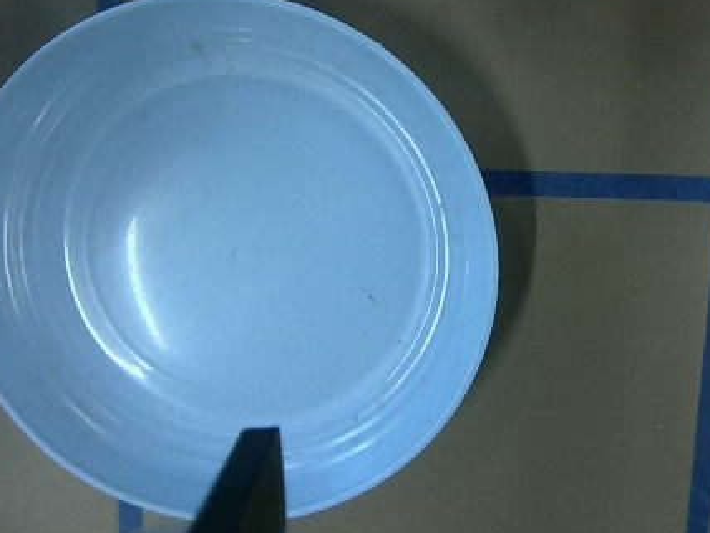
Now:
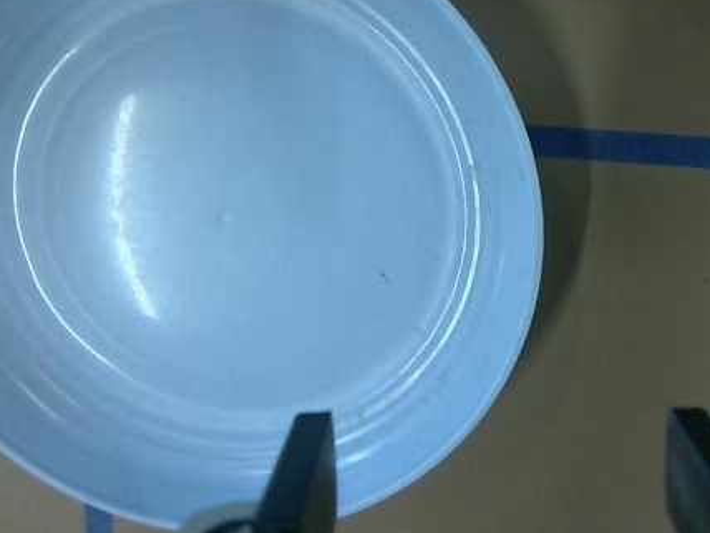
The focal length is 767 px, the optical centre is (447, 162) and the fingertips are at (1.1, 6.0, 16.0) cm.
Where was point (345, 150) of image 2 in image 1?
[337, 195]
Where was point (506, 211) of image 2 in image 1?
[468, 239]
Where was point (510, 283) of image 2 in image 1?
[474, 298]
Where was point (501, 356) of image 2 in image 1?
[469, 359]
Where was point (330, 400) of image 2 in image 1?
[330, 407]
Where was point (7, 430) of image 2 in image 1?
[60, 442]
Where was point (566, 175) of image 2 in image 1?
[516, 209]
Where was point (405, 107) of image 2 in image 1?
[385, 159]
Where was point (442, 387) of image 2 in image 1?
[422, 389]
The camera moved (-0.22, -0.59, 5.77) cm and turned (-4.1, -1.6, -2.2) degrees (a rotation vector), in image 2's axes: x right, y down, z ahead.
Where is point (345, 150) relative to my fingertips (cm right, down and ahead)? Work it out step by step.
Match in image 1: (337, 195)
Lens distortion: small
Corrected for the turn = (337, 195) rotated by (4.1, 1.6, 2.2) degrees = (359, 136)
Parallax in x = 359 - 345 = 14 px
Pixels from centre = 359 - 447 = -88 px
Depth = (focal length × move right - pixels from centre × move ahead) / parallax = (767 × (-0.22) - (-88) × 5.77) / 14 = (-168.74 - (-507.76)) / 14 = 339.02 / 14 = 24.2 cm
Right of the camera = (x - centre x) × depth / focal length = (345 - 447) × 24.2 / 767 = -3.2 cm
Down from the camera = (y - centre y) × depth / focal length = (150 - 162) × 24.2 / 767 = -0.4 cm
From the fingertips = (right, down, depth) - fingertips = (-3.2, -0.4, 24.2) - (1.1, 6.0, 16.0) = (-4.3, -6.4, 8.2) cm
If I closed now, would that point be between the fingertips? no
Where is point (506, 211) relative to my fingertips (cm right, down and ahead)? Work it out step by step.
Match in image 1: (468, 239)
Lens distortion: small
Corrected for the turn = (468, 239) rotated by (4.1, 1.6, 2.2) degrees = (487, 185)
Parallax in y = 185 - 211 = -26 px
Pixels from centre = 185 - 162 = 23 px
Depth = (focal length × move down - pixels from centre × move ahead) / parallax = (767 × (-0.59) - 23 × 5.77) / (-26) = (-452.53 - 132.71) / (-26) = -585.24 / (-26) = 22.5 cm
Right of the camera = (x - centre x) × depth / focal length = (506 - 447) × 22.5 / 767 = 1.7 cm
Down from the camera = (y - centre y) × depth / focal length = (211 - 162) × 22.5 / 767 = 1.4 cm
From the fingertips = (right, down, depth) - fingertips = (1.7, 1.4, 22.5) - (1.1, 6.0, 16.0) = (0.6, -4.6, 6.5) cm
If I closed now, would that point be between the fingertips? no
